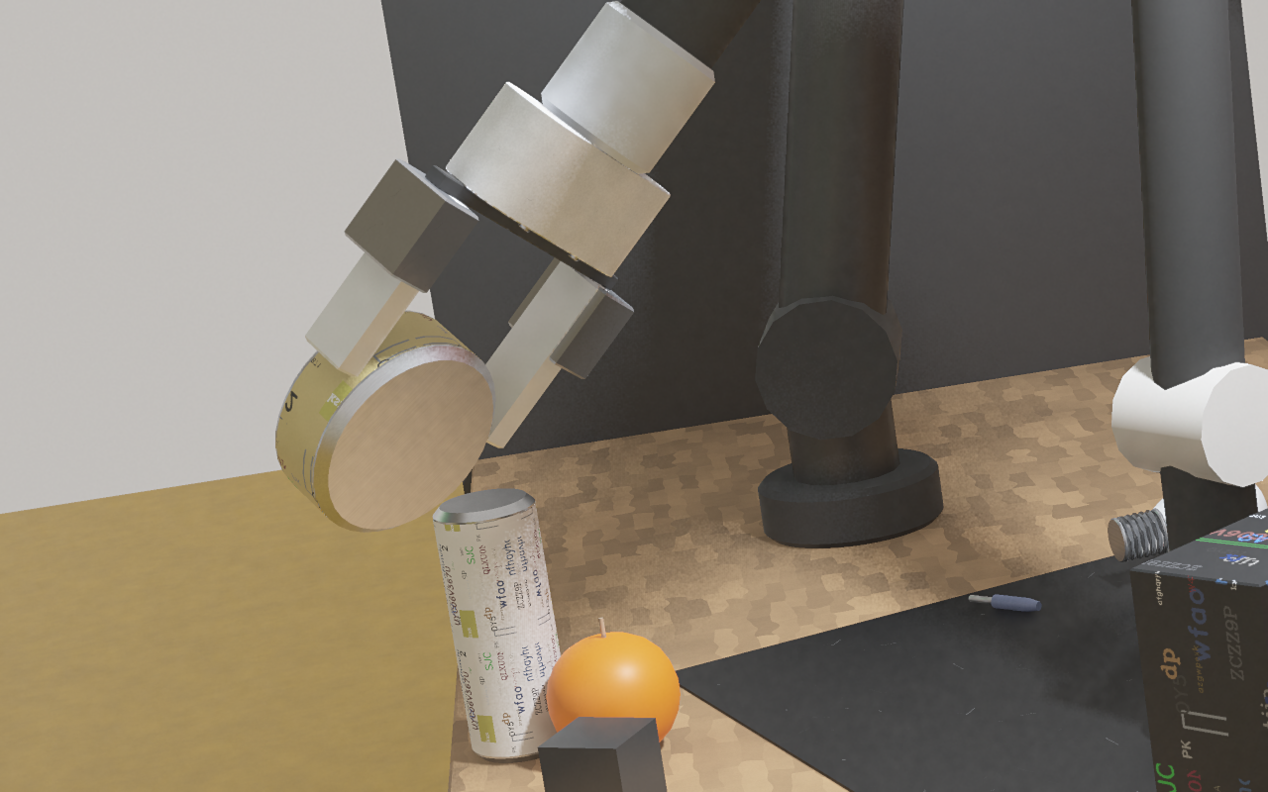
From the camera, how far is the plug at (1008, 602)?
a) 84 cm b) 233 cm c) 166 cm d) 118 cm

c

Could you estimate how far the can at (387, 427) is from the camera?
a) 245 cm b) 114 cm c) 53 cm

b

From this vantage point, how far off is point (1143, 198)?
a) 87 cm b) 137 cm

b

